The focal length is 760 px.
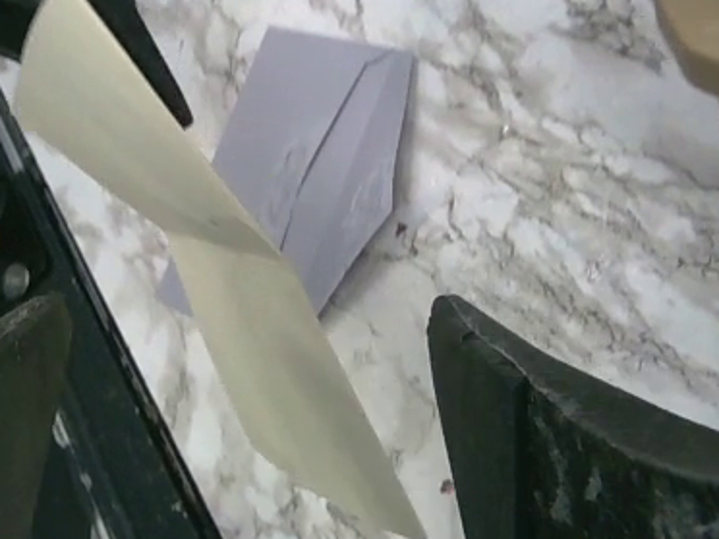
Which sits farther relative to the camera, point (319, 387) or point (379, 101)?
point (379, 101)

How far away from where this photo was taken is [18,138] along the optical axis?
0.651 m

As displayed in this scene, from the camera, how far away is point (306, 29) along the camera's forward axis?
1.781 ft

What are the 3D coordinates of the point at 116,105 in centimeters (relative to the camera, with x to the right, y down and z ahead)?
(-5.0, -3.4, 15.0)

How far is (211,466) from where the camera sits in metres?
0.498

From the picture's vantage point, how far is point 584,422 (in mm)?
88

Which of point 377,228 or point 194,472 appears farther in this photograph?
point 194,472

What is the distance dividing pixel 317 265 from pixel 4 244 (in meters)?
0.302

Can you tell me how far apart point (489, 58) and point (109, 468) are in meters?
0.380

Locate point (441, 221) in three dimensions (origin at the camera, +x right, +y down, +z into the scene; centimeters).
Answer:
(4.9, -3.0, 46.9)

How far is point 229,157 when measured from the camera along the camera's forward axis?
1.795 feet

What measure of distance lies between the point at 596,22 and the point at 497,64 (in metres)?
0.061

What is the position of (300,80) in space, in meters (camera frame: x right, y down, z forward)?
(-0.042, -0.135, 0.533)

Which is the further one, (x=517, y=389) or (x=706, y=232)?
(x=706, y=232)

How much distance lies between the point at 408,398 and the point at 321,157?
0.559ft

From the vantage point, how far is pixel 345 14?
53.2 cm

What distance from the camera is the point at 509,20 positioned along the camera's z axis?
47.9cm

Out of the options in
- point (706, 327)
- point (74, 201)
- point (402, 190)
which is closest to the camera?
point (706, 327)

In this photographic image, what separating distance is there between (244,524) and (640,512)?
0.446 m

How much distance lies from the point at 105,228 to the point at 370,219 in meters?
0.237

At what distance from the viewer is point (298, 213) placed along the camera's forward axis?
50.9 cm

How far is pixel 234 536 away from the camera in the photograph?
0.480 metres

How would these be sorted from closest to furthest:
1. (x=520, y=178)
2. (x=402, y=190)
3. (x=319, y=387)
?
1. (x=319, y=387)
2. (x=520, y=178)
3. (x=402, y=190)
